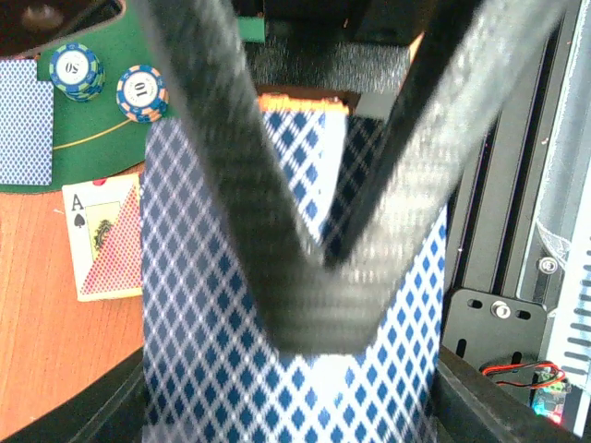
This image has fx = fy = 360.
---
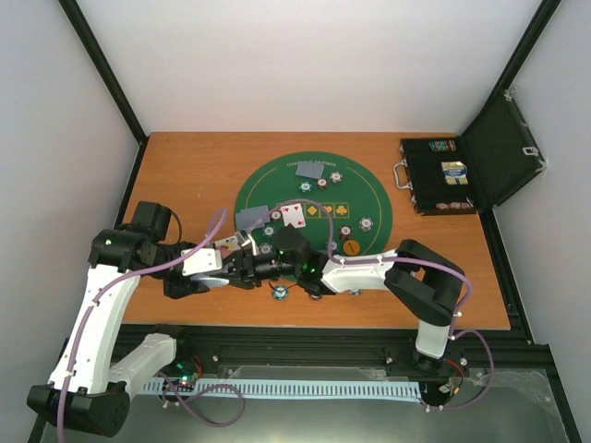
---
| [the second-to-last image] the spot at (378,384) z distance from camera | 63 mm |
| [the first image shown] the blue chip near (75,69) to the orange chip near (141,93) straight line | 58 mm |
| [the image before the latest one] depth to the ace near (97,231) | 278 mm |
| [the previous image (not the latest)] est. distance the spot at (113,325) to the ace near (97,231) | 80 mm |
